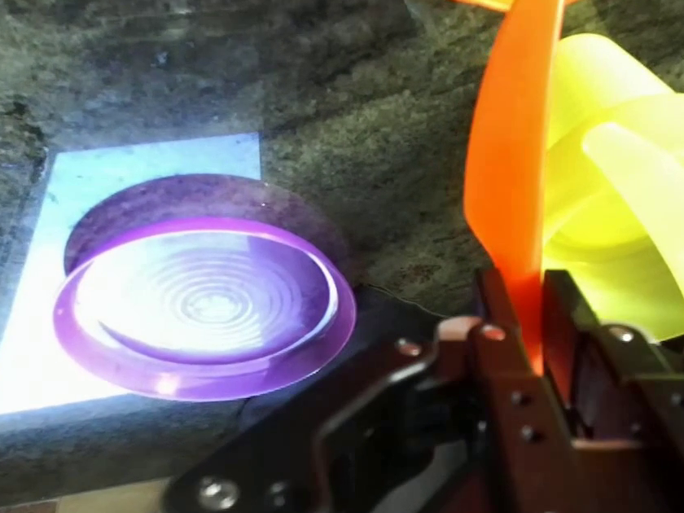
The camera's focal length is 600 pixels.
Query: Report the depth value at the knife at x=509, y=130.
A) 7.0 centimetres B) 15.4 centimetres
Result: B)
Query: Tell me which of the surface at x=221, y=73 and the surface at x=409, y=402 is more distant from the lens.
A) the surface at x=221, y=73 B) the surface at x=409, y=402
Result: A)
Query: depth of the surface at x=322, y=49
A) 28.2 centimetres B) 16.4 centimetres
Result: A)
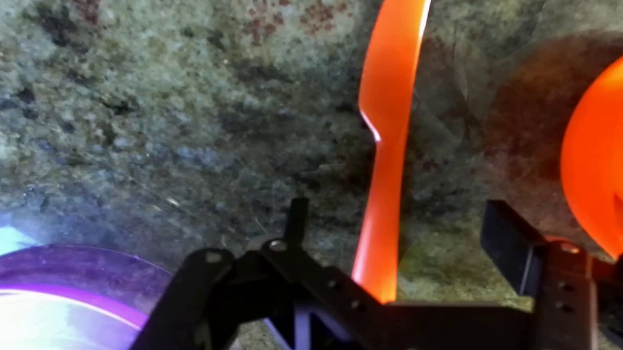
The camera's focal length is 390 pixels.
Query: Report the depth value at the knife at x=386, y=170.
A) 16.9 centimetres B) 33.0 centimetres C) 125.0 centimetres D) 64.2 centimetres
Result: A)
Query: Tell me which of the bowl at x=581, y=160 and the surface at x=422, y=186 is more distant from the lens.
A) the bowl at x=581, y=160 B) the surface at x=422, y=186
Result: B)
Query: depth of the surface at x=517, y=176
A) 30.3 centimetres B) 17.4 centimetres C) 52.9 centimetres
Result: B)
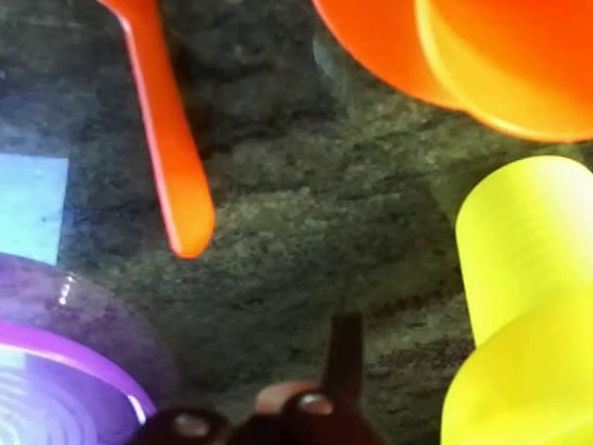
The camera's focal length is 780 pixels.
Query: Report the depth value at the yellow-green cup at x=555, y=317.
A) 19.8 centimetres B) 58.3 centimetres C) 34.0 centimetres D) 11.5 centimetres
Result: A)
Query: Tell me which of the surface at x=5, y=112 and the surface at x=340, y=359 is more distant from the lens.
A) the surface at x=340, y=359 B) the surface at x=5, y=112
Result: B)
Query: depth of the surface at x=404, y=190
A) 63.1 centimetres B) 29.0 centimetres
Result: B)
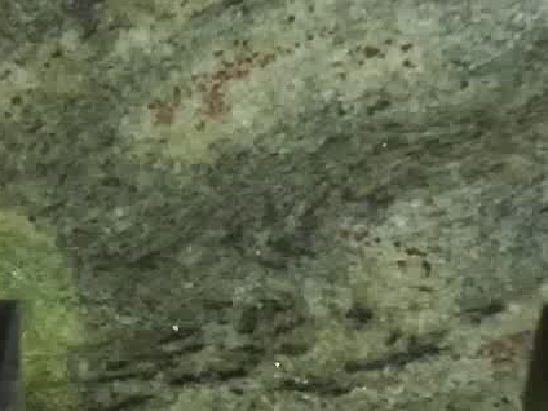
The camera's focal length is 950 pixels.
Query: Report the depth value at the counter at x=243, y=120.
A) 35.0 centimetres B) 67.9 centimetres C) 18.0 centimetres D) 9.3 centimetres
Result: A)
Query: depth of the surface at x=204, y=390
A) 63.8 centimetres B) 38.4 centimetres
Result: B)
